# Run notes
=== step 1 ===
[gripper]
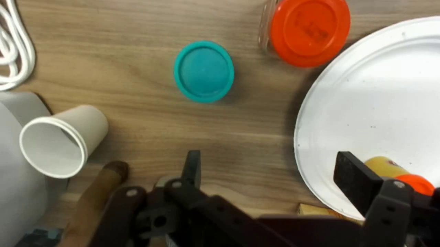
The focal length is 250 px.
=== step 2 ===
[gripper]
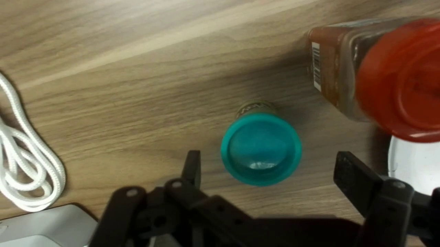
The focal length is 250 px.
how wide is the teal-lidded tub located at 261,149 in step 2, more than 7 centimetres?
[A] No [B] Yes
[A] No
